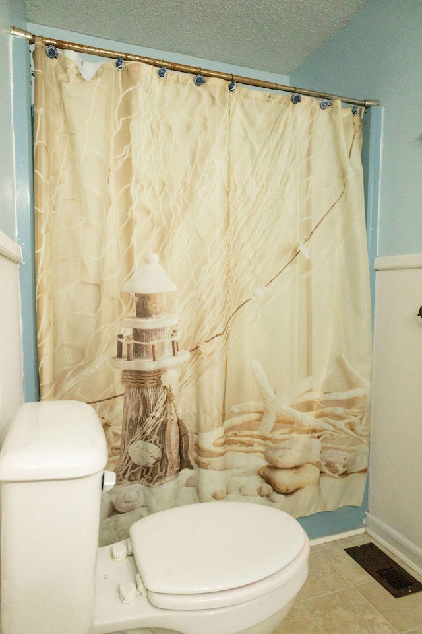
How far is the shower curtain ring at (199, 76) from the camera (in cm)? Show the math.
Edges: (199, 67), (199, 86)
Physical span ≈ 6.4 cm
Span in the image = 86 − 67 = 19 px
Focal length ≈ 380 px
Distance = focal length × physical span / span in the image = 380 × 6.4 / 19 = 128.0 cm
